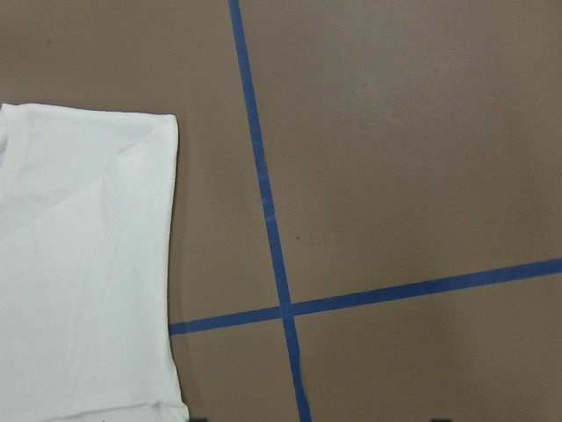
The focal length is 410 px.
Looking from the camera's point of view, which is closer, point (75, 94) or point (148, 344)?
point (148, 344)

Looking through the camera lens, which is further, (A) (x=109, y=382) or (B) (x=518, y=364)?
(A) (x=109, y=382)

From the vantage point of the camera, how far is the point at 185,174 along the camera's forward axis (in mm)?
376

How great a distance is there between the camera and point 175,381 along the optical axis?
1.148 ft

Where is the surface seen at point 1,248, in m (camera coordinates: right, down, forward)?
(-0.297, 0.041, 0.428)

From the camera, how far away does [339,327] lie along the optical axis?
323 millimetres

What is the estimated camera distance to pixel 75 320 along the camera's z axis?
38.9 cm

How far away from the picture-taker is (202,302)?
14.08 inches

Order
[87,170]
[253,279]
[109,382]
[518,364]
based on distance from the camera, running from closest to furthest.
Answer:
[518,364]
[253,279]
[109,382]
[87,170]

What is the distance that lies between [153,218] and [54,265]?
4.76 inches

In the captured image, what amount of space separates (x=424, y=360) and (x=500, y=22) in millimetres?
264

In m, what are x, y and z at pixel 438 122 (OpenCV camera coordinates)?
(0.122, -0.068, 0.317)

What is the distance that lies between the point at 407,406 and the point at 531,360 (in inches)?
3.66

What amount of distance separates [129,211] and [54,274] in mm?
105

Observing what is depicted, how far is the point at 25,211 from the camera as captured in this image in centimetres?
42.3

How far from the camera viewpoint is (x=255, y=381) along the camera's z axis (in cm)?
33.7

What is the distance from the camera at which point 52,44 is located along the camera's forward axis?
0.439 m

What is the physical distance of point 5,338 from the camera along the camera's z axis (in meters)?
0.413

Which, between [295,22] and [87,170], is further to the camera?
[87,170]

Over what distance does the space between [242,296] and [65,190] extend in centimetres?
21.7

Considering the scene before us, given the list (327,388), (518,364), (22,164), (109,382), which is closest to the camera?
(518,364)

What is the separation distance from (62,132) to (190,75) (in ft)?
0.501

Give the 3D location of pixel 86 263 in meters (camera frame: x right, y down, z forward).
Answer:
(-0.189, 0.052, 0.392)
